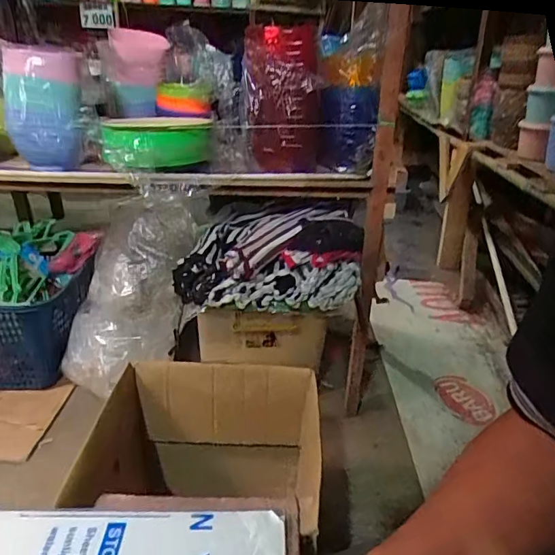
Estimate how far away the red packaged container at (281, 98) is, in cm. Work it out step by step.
Opposite edges: (279, 25), (284, 173)
True size ~ 32.5 cm
Size in the image = sqrt((284 - 279)**2 + (173 - 25)**2) = 148 px
Focal length ~ 490 px
Distance from the camera = focal length * true size / size in the image = 490 * 32.5 / 148 = 107.6 cm
